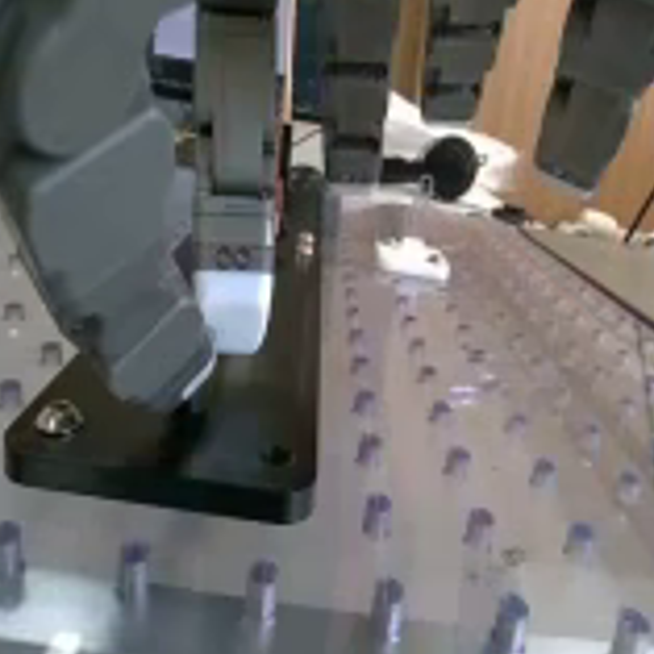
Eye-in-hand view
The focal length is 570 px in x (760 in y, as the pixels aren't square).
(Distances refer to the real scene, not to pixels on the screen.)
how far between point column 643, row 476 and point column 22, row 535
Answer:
about 161 millimeters
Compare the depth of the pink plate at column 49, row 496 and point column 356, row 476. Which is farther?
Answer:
I don't see any pink plate in this image.
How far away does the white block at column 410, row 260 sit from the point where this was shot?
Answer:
about 326 millimeters
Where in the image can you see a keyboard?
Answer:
I don't see the keyboard anywhere in the frame.
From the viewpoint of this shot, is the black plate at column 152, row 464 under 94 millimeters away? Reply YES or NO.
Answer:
NO
